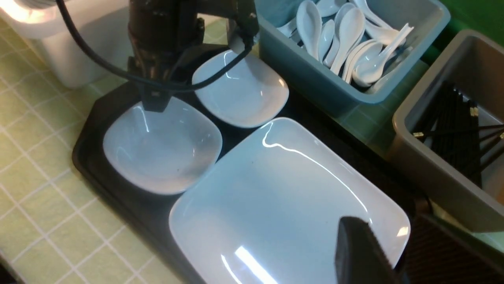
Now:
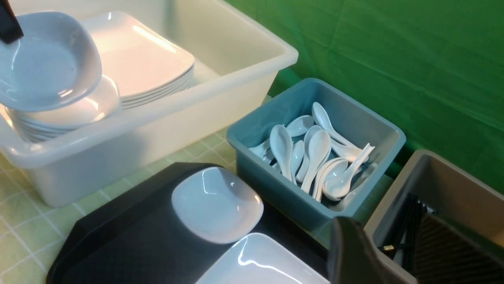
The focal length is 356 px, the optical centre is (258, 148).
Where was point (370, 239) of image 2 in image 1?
[402, 126]
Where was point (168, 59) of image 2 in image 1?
out of view
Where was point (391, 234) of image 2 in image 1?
[422, 121]
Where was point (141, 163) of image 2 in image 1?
hidden
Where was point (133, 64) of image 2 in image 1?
out of view
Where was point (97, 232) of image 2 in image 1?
[118, 113]
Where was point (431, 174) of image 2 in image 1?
[473, 58]
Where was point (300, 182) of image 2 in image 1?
[328, 66]
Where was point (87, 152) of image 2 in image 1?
[98, 25]
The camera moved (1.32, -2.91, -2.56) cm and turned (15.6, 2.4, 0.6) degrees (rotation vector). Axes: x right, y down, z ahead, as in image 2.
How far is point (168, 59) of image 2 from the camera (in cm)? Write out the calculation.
Match in image 1: out of view, so can't triangulate
Estimated depth ≈ 66.4 cm
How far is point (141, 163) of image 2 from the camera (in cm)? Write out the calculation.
Match in image 1: hidden, so can't triangulate
Estimated depth ≈ 54.6 cm
